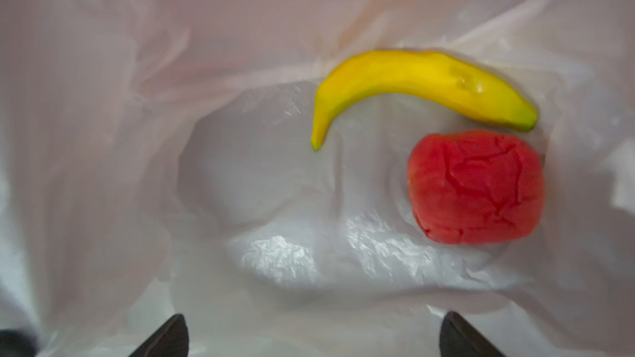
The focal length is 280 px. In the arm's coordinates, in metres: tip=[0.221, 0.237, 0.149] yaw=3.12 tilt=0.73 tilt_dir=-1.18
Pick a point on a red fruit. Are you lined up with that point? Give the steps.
Red fruit: pixel (478, 188)
Going straight down, the gripper lands at: (370, 276)
Gap right in the picture ≈ 0.071 m
Gap up in the picture ≈ 0.056 m
Picture right, in the arm's axes = (cos(yaw), sin(yaw)) = (cos(3.12), sin(3.12)) = (-1.000, 0.022)
Picture up, in the arm's axes = (-sin(yaw), cos(yaw)) = (-0.022, -1.000)
Move = gap right · picture right + gap up · picture up = 0.071 · (-1.000, 0.022) + 0.056 · (-0.022, -1.000) = (-0.072, -0.054) m
Target = tip + move = (0.221, 0.237) + (-0.072, -0.054) = (0.149, 0.183) m
Distance to move = √((-0.072)² + (-0.054)²) = 0.090 m
Lined up (within 0.02 m)? 0.090 ≥ 0.02, so no
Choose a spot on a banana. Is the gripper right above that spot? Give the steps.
Banana: pixel (421, 88)
Going straight down, the gripper lands at: (370, 276)
Gap right in the picture ≈ 0.046 m
Gap up in the picture ≈ 0.132 m
Picture right, in the arm's axes = (cos(yaw), sin(yaw)) = (cos(3.12), sin(3.12)) = (-1.000, 0.022)
Picture up, in the arm's axes = (-sin(yaw), cos(yaw)) = (-0.022, -1.000)
Move = gap right · picture right + gap up · picture up = 0.046 · (-1.000, 0.022) + 0.132 · (-0.022, -1.000) = (-0.049, -0.131) m
Target = tip + move = (0.221, 0.237) + (-0.049, -0.131) = (0.172, 0.106) m
Distance to move = √((-0.049)² + (-0.131)²) = 0.140 m
Lined up (within 0.02 m)? 0.140 ≥ 0.02, so no
